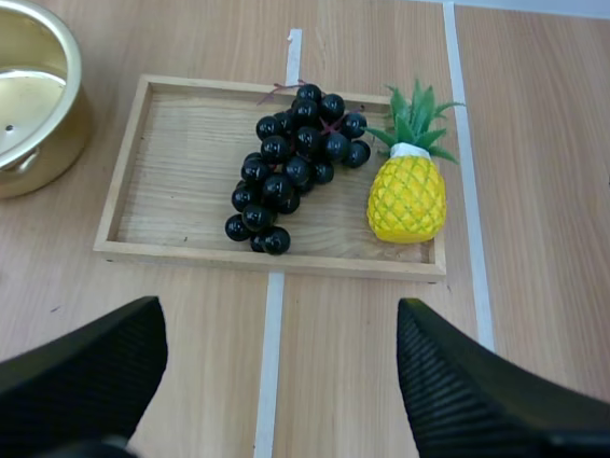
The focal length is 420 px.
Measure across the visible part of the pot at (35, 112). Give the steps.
Physical size ~ 14.0 cm
Edges: (35, 4), (35, 189)
Size in the image = 189 - 4 = 185 px
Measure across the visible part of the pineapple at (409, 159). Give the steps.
Physical size ~ 12.9 cm
Edges: (400, 243), (418, 82)
Size in the image = sqrt((418 - 400)**2 + (243 - 82)**2) = 162 px
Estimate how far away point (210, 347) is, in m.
0.30
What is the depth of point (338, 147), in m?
0.31
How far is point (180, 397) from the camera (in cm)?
28.8
